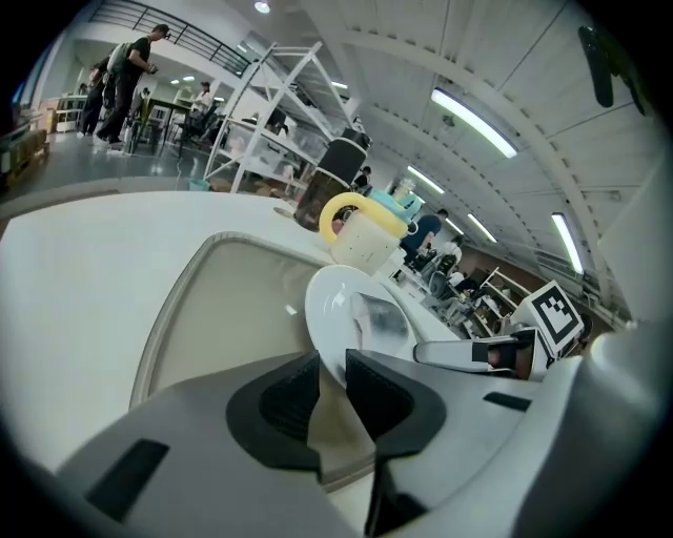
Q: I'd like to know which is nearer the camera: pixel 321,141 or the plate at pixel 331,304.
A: plate at pixel 331,304
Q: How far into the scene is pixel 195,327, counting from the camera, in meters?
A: 0.092
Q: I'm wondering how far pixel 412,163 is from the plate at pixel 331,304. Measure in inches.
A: 206.7
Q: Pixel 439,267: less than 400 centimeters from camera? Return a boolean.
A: true
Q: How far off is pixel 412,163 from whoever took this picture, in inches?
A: 148.1
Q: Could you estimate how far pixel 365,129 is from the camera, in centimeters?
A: 353.0
